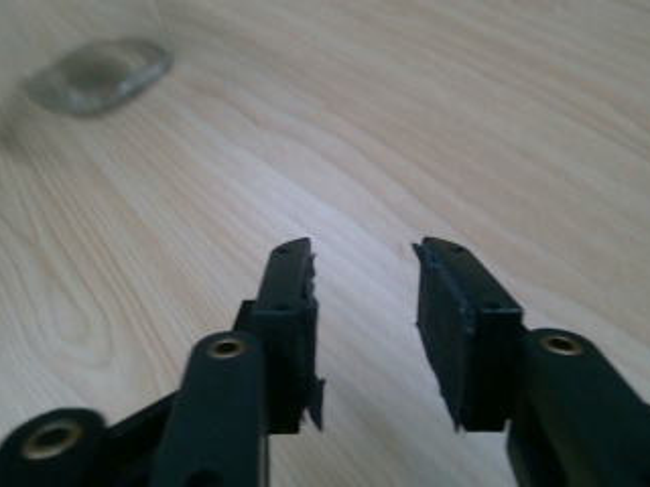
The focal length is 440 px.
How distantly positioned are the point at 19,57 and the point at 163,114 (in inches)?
4.55

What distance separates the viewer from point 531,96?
0.712 ft

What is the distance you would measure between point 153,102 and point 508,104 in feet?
0.59

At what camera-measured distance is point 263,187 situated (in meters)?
0.19

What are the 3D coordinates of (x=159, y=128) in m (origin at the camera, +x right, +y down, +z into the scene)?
(-0.081, -0.056, 0.216)

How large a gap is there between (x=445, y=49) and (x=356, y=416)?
0.668 feet

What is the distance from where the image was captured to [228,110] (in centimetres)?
22.2

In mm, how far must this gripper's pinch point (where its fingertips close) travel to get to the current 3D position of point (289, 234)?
67

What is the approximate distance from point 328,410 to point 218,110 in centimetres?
15.6

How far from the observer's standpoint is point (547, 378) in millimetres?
60

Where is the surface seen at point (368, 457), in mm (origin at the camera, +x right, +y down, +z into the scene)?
(13, 62, 127)

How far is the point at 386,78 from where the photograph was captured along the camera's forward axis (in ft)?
0.76

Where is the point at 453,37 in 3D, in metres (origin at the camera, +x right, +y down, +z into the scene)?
(0.074, -0.118, 0.251)

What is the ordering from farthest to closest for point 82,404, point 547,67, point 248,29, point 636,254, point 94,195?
point 248,29, point 547,67, point 94,195, point 636,254, point 82,404

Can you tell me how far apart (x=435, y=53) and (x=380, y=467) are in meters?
0.21

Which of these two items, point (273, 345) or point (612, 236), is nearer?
point (273, 345)

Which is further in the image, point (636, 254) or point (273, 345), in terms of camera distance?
point (636, 254)

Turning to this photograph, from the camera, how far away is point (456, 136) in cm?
20.2

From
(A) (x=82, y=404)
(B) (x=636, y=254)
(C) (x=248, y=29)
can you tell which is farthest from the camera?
(C) (x=248, y=29)

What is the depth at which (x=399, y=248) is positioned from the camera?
168 millimetres

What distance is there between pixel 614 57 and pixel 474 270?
223mm

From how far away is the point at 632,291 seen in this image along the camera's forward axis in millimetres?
152

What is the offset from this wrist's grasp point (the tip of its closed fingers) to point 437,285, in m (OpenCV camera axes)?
(0.012, 0.002, -0.027)

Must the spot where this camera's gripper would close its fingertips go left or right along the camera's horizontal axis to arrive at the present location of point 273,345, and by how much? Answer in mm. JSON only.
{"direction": "left", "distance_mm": 18}

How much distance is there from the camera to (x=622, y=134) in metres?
0.20

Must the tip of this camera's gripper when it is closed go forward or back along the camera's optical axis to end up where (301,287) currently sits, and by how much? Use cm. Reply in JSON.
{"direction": "back", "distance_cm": 3.3}
